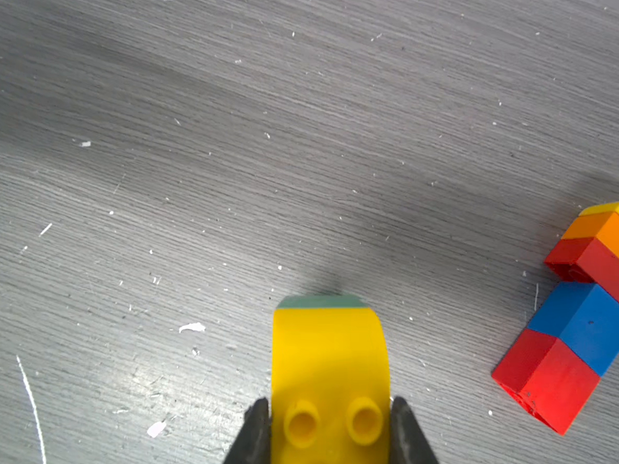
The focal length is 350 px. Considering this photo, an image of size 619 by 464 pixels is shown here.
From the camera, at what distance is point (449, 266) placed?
0.740ft

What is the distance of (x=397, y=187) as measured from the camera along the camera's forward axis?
23.0 cm

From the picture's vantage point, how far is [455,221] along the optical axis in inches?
8.94

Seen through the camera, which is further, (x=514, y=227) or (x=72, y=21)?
(x=72, y=21)

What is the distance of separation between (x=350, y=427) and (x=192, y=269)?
0.169 m

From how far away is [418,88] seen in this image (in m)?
0.234

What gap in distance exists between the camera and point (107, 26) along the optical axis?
24.8 centimetres

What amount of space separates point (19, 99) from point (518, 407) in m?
0.377

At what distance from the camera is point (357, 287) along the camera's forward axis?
0.745 feet

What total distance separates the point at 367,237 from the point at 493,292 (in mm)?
89

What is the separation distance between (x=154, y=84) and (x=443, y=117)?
198mm

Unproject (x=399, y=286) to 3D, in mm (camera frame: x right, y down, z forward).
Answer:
(59, 33, 226)

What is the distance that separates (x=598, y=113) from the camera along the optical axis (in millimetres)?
226

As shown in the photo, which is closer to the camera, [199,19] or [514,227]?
[514,227]

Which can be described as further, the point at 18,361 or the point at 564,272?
the point at 18,361

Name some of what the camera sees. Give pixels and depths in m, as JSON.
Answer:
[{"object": "grey wood-grain tabletop", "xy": [338, 60], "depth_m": 0.238}, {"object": "yellow dome-shaped studded plastic brick", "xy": [326, 349], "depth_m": 0.099}]

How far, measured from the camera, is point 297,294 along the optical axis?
23.0 centimetres

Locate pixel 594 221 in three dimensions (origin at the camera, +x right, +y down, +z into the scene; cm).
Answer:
(17.4, -0.6, 20.2)
